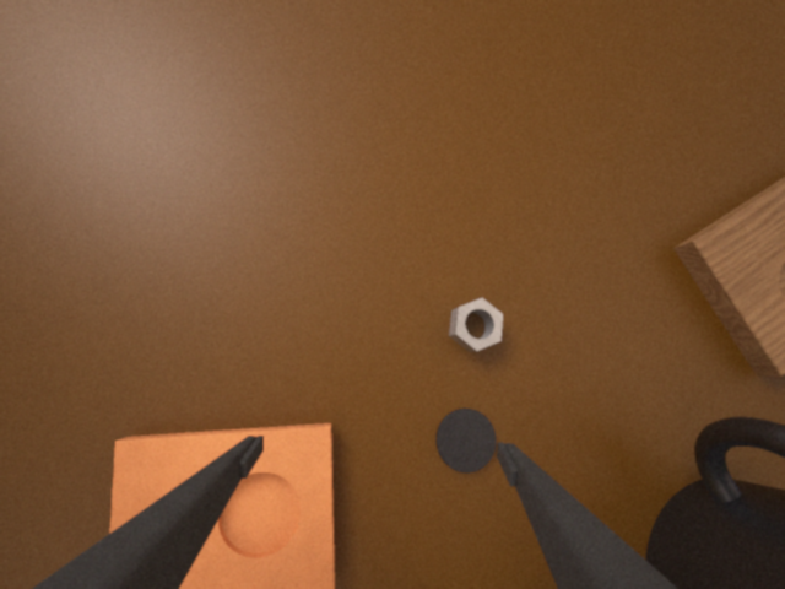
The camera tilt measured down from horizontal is 77 deg.
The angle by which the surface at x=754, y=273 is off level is 0 deg.
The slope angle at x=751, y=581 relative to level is 88 deg.
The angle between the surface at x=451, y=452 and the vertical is 90 deg.
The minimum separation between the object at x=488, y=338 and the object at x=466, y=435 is 1 inch.
